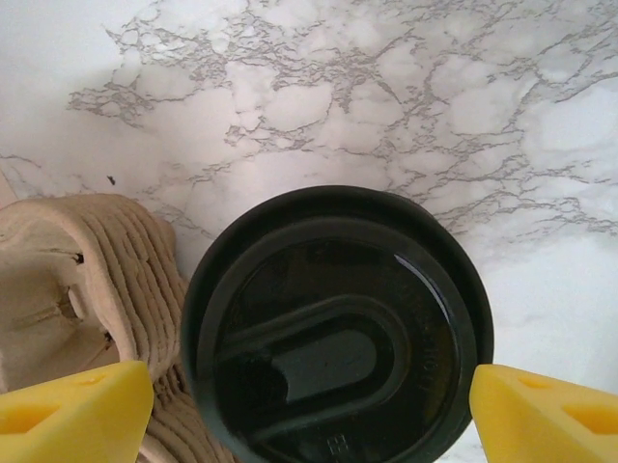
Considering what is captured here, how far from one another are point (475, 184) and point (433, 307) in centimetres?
11.9

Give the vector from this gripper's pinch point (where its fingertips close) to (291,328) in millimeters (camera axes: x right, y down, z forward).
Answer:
(-5, -10, 10)

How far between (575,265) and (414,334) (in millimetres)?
139

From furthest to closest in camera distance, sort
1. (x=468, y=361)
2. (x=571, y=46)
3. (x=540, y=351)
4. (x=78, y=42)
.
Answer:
(x=78, y=42) → (x=540, y=351) → (x=571, y=46) → (x=468, y=361)

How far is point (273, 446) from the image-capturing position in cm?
11.5

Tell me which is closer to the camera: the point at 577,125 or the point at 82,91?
the point at 577,125

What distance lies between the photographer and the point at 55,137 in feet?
0.842

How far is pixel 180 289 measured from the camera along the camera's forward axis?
0.197 meters

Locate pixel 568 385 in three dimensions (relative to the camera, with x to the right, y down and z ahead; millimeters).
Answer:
(53, 31, 77)

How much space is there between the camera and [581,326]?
189mm

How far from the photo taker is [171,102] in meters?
0.229

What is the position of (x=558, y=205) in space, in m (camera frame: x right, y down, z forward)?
(0.121, -0.014, 0.183)

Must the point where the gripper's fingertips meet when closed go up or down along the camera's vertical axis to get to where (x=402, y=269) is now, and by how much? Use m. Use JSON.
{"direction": "up", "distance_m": 0.027}

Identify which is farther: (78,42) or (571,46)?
(78,42)

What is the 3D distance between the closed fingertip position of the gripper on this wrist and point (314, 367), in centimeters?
1.2

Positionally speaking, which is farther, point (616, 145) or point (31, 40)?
point (31, 40)

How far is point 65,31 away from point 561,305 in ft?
1.089

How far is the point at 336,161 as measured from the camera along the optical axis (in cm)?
20.8

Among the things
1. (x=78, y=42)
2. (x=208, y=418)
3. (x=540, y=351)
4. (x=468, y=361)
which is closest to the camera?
(x=468, y=361)

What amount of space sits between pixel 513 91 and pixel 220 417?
0.614ft

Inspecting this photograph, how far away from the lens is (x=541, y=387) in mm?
76

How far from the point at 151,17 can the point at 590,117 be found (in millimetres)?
241

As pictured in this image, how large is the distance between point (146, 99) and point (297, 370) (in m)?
0.200

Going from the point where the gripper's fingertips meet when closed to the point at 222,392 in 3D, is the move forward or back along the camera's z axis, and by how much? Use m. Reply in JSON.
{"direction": "forward", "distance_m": 0.020}

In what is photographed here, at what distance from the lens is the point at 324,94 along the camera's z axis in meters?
0.204

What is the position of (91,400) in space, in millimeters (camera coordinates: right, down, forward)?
(-41, 31, 71)

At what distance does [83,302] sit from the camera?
21.6 cm
